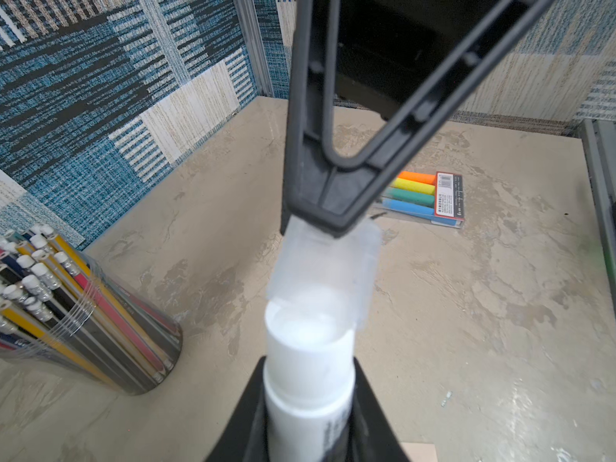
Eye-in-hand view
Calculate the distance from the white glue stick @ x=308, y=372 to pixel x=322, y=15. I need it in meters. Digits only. 0.077
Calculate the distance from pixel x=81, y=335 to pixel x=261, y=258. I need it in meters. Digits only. 0.210
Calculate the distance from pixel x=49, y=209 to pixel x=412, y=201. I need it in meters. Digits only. 0.577
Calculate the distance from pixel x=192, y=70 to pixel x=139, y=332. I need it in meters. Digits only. 0.532
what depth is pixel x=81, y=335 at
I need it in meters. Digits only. 0.212
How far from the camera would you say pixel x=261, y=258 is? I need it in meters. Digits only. 0.384
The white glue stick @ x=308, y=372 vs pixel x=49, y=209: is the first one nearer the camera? yes
